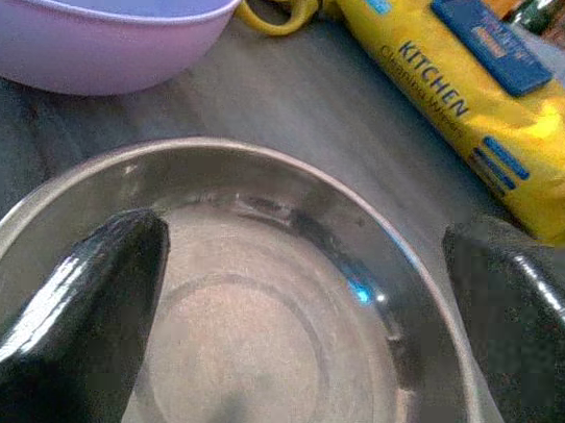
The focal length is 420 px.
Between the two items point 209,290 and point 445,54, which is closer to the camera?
point 209,290

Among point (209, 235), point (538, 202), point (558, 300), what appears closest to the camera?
point (558, 300)

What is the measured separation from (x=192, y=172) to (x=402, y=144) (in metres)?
0.17

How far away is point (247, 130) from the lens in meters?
0.23

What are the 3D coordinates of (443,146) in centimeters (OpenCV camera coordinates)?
(11.8, -4.8, 30.7)

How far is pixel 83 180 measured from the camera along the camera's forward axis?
132 mm

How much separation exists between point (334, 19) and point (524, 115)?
0.17m

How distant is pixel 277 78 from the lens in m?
0.27

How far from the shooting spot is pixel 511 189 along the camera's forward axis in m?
0.25

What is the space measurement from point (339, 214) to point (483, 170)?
0.438 ft

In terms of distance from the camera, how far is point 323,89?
0.932 ft

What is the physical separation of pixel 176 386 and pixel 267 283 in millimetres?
52

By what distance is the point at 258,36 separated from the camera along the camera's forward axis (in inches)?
11.30

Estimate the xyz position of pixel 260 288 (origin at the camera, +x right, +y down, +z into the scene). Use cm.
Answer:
(-0.9, 3.0, 16.4)

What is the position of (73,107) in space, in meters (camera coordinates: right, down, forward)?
(-0.091, -0.045, 0.185)

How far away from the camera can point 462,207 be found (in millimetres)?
271

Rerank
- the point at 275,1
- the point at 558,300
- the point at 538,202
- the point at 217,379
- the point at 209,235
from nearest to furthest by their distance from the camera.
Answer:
the point at 558,300 → the point at 217,379 → the point at 209,235 → the point at 538,202 → the point at 275,1

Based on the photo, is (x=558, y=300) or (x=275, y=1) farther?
(x=275, y=1)

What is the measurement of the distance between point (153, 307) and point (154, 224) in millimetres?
18

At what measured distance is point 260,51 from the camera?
277mm

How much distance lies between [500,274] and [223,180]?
118 mm

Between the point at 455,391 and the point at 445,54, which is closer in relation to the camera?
the point at 455,391

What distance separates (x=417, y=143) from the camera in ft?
0.97
